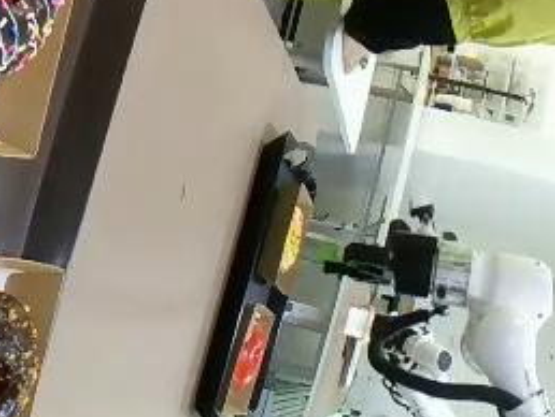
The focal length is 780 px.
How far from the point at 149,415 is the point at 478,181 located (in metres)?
4.212

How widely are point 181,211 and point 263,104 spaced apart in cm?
24.4

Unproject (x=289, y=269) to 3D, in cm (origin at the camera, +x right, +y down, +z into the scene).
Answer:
(1.7, 8.5, 108.5)

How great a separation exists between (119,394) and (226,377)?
265mm

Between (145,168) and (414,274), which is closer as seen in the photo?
(145,168)

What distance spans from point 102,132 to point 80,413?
0.249 meters

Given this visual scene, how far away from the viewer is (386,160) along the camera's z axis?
405.0 cm

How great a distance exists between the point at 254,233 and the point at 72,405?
1.329ft

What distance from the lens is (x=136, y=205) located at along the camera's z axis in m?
0.620

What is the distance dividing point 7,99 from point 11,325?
0.118 m

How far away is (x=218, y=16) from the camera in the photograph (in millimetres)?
710

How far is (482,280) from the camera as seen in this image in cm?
105.2

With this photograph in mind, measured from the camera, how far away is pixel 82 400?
587 mm

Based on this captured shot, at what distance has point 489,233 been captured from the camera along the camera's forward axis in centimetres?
474.2

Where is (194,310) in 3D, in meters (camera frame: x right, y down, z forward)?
(-0.088, 0.109, 0.828)

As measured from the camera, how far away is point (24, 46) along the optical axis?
0.332 metres

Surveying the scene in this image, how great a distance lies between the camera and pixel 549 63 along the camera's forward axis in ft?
14.925

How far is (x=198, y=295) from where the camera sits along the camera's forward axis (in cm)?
83.8

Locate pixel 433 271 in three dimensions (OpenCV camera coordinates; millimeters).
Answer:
(220, 85, 1080)
